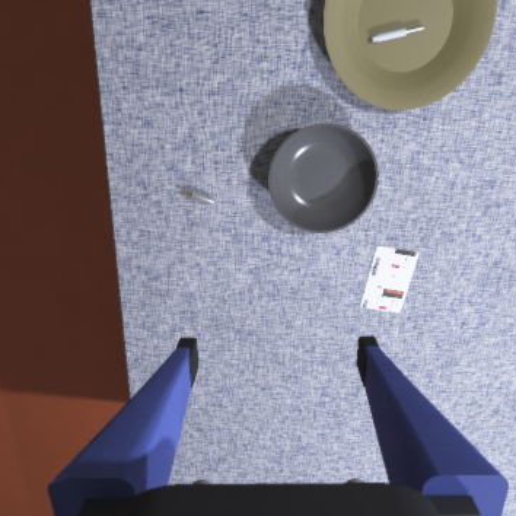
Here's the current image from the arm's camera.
**Question:** How far apart sideways are the gripper tips and the plug at (395, 34), and in what direction?
**Answer:** Right by 0.12 m.

**Question:** Distance the end effector must still advance to draw level with the plug at (198, 197)?
**Answer:** 0.32 m.

**Question:** vertical offset, wrist-cam image, gripper line to the plug at (395, 34)
**Answer:** Up by 0.16 m.

**Question:** Across and up/down, how far is the bowl at (322, 178) from where the TCP is pointing?
**Answer:** Right by 0.05 m, up by 0.02 m.

**Question:** In the tool frame, what's the up-or-down component of the offset to the plate at (411, 56) from the tool axis?
**Answer:** Up by 0.14 m.

**Question:** Am I, at my fingertips, closer than 0.2 m to the card?
**Answer:** Nope.

**Question:** Determine the vertical component, in the gripper camera image, of the point at (238, 85)'s offset from the gripper's pointing line.
**Answer:** Up by 0.11 m.

**Question:** Compute the distance along the gripper's forward axis from the finger tips to the plug at (395, 34).
**Answer:** 0.31 m.

